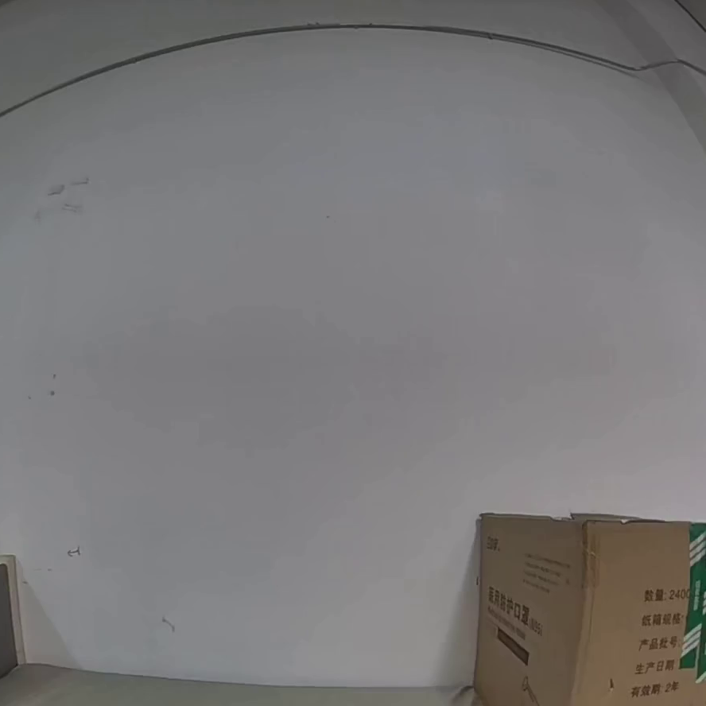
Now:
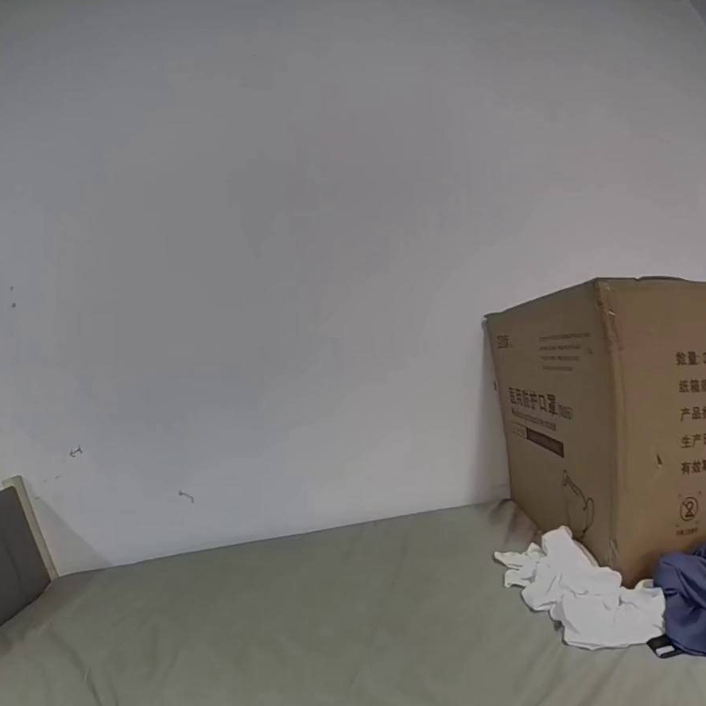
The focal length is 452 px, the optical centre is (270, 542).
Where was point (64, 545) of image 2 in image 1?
[39, 635]
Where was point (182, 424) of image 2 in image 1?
[181, 556]
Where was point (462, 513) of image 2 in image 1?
[425, 694]
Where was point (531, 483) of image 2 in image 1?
[494, 679]
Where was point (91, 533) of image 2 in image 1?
[69, 630]
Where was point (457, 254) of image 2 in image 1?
[468, 453]
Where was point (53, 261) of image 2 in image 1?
[102, 363]
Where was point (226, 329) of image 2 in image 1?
[243, 479]
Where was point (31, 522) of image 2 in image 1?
[13, 603]
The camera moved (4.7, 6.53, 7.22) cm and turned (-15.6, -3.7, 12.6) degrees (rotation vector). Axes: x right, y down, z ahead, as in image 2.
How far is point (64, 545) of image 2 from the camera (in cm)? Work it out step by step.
Same point in image 1: (39, 635)
Lens distortion: too large to triangulate
Depth: about 147.6 cm
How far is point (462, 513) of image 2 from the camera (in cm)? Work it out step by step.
Same point in image 1: (425, 694)
Lens distortion: too large to triangulate
Depth: about 110.7 cm
